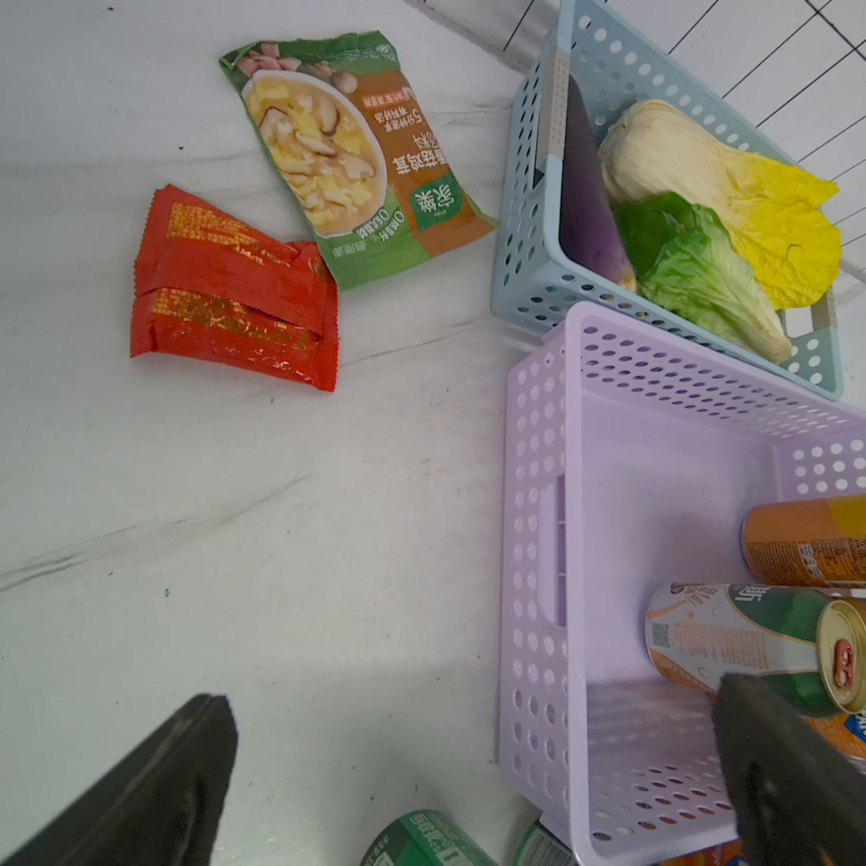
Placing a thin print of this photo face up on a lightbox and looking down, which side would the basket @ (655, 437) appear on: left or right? Right.
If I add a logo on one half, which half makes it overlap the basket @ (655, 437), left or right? Right.
